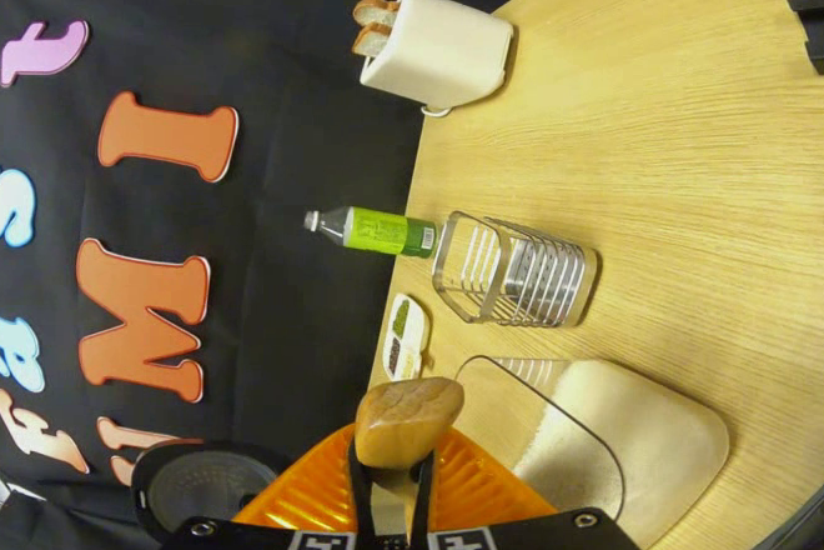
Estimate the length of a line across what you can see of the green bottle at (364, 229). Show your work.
True size ≈ 18.6 cm
Opposite edges: (304, 218), (436, 242)
Apparent size = √((436 - 304)² + (242 - 218)²) = 134 px
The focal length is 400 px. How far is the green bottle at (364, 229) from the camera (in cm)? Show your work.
Depth = focal length · true size / apparent size = 400 · 18.6 / 134 = 55.5 cm
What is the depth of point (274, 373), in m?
0.81
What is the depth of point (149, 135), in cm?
66.0
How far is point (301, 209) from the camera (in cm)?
76.4
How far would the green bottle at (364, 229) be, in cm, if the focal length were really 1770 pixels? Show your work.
Depth = focal length · true size / apparent size = 1770 · 18.6 / 134 = 245.7 cm
